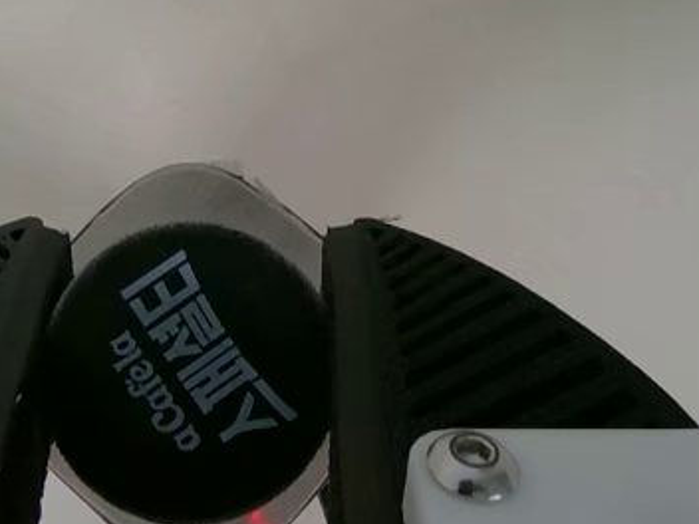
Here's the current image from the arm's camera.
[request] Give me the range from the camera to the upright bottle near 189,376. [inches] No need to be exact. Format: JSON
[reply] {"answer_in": 4}
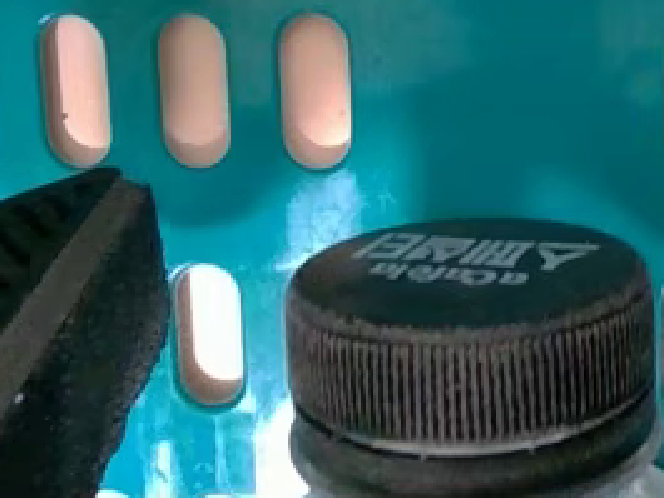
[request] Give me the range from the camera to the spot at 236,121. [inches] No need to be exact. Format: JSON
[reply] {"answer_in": 6}
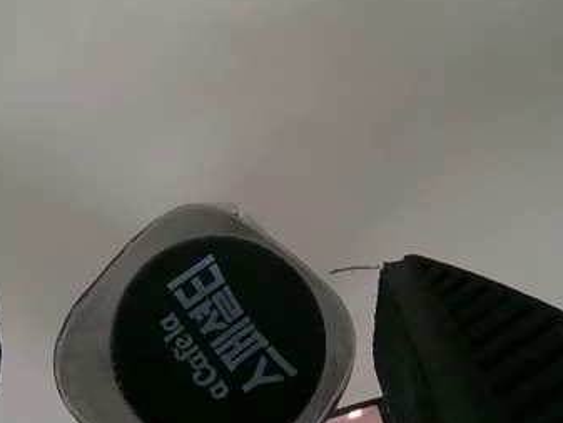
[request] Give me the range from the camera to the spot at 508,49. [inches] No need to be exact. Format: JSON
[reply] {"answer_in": 13}
